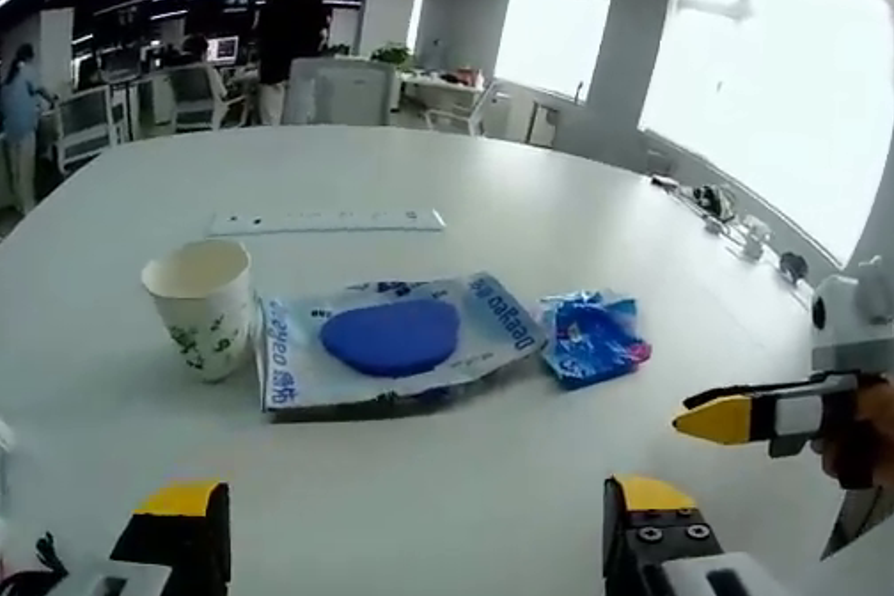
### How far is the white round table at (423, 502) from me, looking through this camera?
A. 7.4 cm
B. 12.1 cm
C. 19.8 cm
C. 19.8 cm

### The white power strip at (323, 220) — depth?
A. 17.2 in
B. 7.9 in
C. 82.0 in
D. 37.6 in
A. 17.2 in

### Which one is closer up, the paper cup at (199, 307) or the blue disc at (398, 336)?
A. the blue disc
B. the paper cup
B. the paper cup

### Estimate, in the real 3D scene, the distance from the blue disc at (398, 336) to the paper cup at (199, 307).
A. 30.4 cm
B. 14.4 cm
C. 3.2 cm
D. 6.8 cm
B. 14.4 cm

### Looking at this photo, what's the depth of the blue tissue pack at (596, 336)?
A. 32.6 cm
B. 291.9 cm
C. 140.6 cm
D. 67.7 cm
A. 32.6 cm

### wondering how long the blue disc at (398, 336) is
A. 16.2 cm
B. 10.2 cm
B. 10.2 cm

